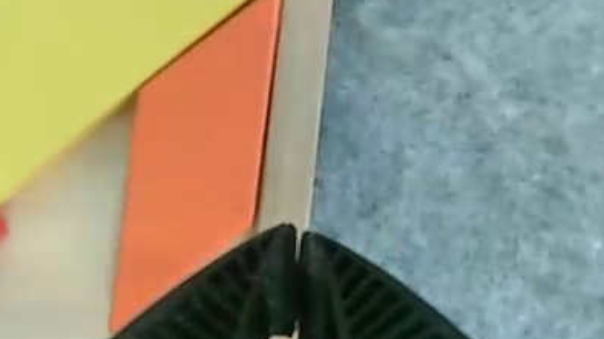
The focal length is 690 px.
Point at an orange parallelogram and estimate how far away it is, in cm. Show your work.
Pixel: (200, 123)
Edge pixels: (130, 150), (261, 166)
Apparent size = √((261 - 130)² + (166 - 150)²) = 132 px
True size ≈ 2.5 cm
Distance = focal length · true size / apparent size = 690 · 2.5 / 132 = 13.1 cm
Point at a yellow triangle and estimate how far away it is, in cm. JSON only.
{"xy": [6, 51], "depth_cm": 13.2}
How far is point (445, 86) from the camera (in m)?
0.145
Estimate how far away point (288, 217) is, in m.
0.137
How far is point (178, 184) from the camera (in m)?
0.133
